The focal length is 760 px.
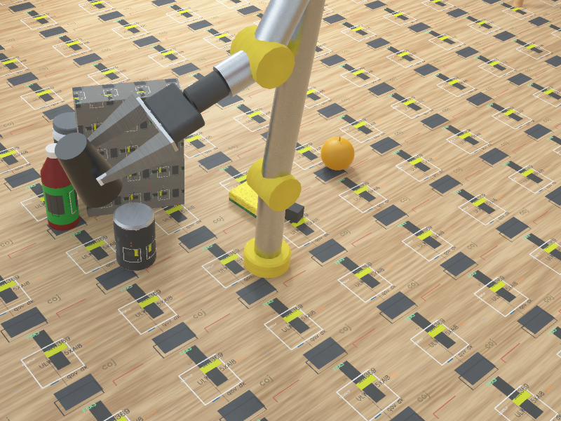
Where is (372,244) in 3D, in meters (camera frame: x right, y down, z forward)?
(0.182, 0.068, 1.510)

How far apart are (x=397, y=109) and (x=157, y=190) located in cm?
70.3

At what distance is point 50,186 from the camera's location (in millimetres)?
1404

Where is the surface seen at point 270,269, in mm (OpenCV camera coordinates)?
(-19, 109, 1397)

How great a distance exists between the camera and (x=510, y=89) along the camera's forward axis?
6.659ft

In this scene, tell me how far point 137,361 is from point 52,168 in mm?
397

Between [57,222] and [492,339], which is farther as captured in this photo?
[57,222]

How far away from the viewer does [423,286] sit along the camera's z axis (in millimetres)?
1430

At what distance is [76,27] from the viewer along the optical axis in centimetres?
210.9

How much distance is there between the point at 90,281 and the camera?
4.512ft

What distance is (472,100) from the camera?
1.969 meters

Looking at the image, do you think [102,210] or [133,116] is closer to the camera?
[133,116]

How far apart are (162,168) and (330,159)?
38.0 centimetres

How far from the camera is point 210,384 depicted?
48.08 inches

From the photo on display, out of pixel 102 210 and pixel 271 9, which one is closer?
pixel 271 9

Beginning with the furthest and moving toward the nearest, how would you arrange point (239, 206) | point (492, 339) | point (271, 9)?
point (239, 206), point (492, 339), point (271, 9)

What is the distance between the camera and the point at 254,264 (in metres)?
1.396

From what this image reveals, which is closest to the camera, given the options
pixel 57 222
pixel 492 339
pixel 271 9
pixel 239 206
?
pixel 271 9

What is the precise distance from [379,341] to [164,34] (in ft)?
3.878

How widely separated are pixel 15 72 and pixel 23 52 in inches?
4.14

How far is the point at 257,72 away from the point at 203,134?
691 millimetres

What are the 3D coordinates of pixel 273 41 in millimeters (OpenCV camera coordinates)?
(-10, -242, 1090)

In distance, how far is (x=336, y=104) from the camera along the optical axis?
1.902 metres
